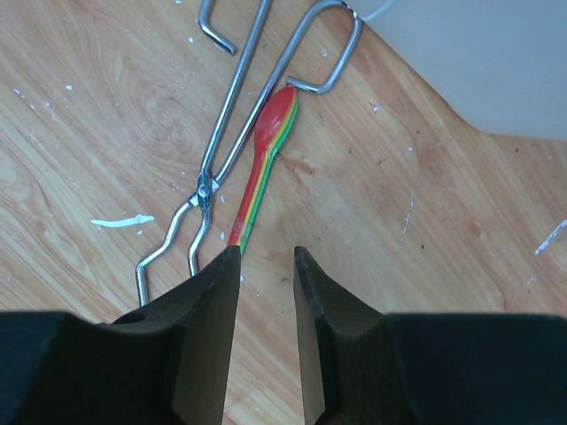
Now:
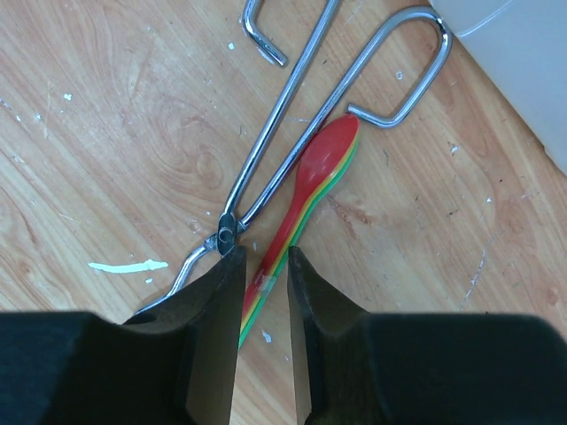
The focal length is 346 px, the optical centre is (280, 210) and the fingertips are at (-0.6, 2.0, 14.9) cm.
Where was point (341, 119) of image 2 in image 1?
[283, 90]
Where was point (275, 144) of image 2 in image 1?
[234, 114]
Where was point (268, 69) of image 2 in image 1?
[221, 55]
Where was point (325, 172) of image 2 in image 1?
[275, 134]
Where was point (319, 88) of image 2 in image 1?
[262, 68]
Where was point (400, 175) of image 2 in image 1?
[334, 133]
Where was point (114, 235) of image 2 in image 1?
[110, 195]
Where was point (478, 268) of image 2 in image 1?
[410, 207]
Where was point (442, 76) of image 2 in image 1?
[358, 51]
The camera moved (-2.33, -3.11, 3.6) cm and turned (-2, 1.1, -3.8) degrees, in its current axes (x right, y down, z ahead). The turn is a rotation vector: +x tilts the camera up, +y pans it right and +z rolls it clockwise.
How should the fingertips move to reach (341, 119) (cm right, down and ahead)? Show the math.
In image 1: (283, 90)
Lens distortion: small
Without the rotation = (283, 90) rotated by (2, -1.1, 3.8) degrees = (285, 77)
Shift in x = 285 - 341 = -56 px
Pixels from centre = 285 - 280 = 5 px
Depth = (focal length * move right - pixels from centre * move ahead) / shift = (346 * (-2.33) - 5 * 3.6) / (-56) = (-806.18 - 18) / (-56) = -824.18 / (-56) = 14.7 cm
Right of the camera = (x - centre x) * depth / focal length = (341 - 280) * 14.7 / 346 = 2.6 cm
Down from the camera = (y - centre y) * depth / focal length = (119 - 210) * 14.7 / 346 = -3.9 cm
Offset = (right, down, depth) - fingertips = (2.6, -3.9, 14.7) - (-0.6, 2.0, 14.9) = (3.2, -5.9, -0.2) cm
Between the fingers? no
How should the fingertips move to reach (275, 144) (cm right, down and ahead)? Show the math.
In image 1: (234, 114)
Lens distortion: small
Without the rotation = (234, 114) rotated by (2, -1.1, 3.8) degrees = (234, 97)
Shift in y = 97 - 144 = -47 px
Pixels from centre = 97 - 210 = -113 px
Depth = (focal length * move down - pixels from centre * move ahead) / shift = (346 * (-3.11) - (-113) * 3.6) / (-47) = (-1076.06 - (-406.8)) / (-47) = -669.26 / (-47) = 14.2 cm
Right of the camera = (x - centre x) * depth / focal length = (275 - 280) * 14.2 / 346 = -0.2 cm
Down from the camera = (y - centre y) * depth / focal length = (144 - 210) * 14.2 / 346 = -2.7 cm
Offset = (right, down, depth) - fingertips = (-0.2, -2.7, 14.2) - (-0.6, 2.0, 14.9) = (0.4, -4.7, -0.7) cm
Between the fingers? no
